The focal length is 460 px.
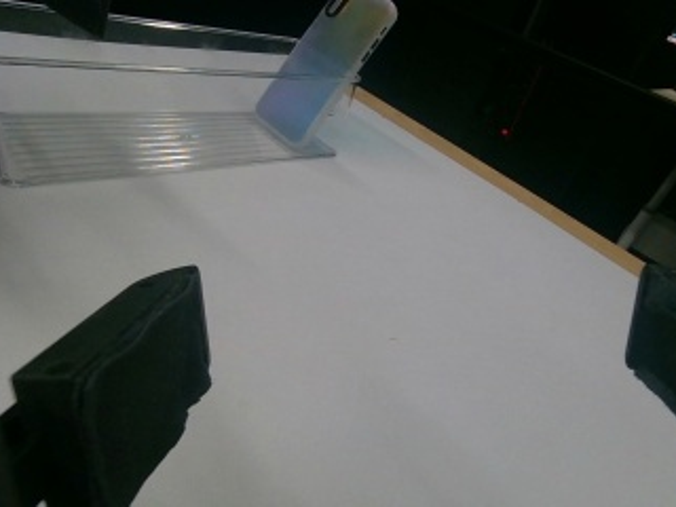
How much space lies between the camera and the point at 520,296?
31.6cm

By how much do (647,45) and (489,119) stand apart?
658 mm

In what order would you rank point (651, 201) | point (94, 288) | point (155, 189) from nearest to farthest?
point (94, 288), point (155, 189), point (651, 201)

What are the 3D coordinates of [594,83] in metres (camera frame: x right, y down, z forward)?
(0.581, -0.386, 0.989)

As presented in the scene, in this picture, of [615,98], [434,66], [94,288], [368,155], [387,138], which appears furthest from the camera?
[434,66]

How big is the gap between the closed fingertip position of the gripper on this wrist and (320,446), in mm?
112

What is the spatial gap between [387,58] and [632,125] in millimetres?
931

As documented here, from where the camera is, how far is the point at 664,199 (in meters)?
1.439

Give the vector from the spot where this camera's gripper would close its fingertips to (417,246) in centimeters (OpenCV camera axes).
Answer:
(4.1, -1.2, 22.6)

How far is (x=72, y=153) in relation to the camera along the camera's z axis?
323mm

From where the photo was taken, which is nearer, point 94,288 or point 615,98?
point 94,288

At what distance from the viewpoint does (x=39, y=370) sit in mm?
59

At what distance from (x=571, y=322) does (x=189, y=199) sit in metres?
0.273

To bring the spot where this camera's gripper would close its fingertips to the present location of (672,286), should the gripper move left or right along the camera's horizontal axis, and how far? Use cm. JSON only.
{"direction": "right", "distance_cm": 3.8}

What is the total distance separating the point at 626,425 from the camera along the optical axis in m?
0.239

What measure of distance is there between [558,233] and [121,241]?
36.5cm

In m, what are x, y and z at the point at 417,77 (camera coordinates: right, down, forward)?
(0.311, -0.689, 1.769)

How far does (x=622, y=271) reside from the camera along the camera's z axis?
0.390 meters

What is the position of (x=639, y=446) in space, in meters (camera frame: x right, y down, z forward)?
(0.159, 0.103, 0.229)

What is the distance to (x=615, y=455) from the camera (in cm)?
22.1

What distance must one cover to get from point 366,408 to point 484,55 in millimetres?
1669

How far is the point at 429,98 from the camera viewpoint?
5.791ft

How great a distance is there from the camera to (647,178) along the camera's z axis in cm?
145.8

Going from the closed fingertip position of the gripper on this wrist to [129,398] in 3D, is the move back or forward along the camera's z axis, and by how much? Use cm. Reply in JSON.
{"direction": "back", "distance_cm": 4.5}

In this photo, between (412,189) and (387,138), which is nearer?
(412,189)

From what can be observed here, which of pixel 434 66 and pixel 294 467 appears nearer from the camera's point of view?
pixel 294 467

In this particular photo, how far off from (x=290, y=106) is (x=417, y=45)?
1.500m
